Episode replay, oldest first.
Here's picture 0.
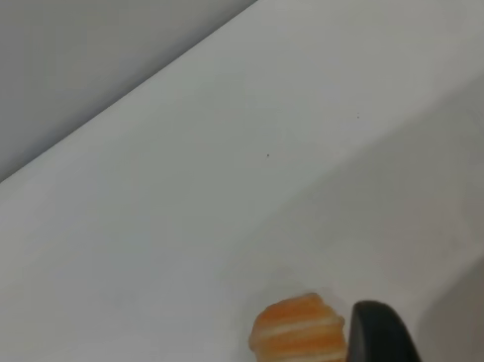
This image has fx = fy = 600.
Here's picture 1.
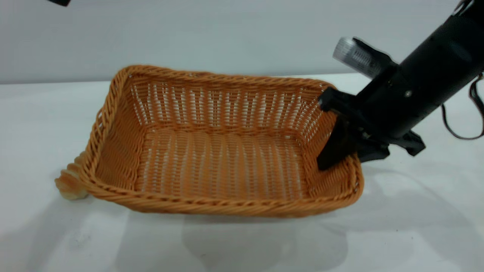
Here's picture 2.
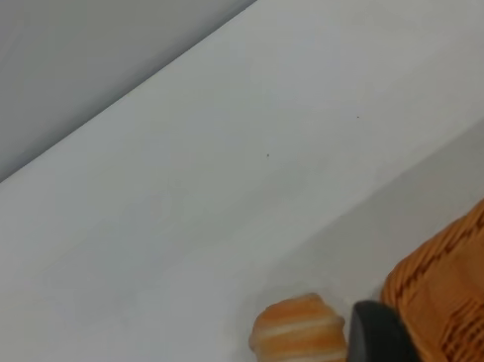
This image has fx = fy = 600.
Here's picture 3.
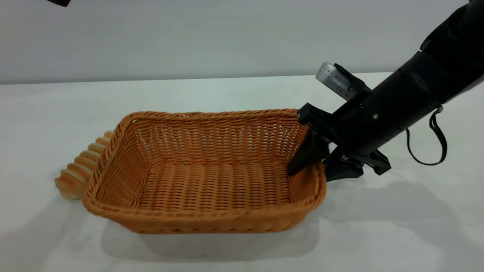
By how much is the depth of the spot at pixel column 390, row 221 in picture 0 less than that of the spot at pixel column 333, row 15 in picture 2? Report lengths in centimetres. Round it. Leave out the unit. 8
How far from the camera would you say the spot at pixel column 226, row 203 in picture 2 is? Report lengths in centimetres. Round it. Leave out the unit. 47
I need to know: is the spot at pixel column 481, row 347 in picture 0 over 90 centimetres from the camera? Nope.
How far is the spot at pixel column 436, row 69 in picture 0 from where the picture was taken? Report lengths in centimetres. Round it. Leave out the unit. 48
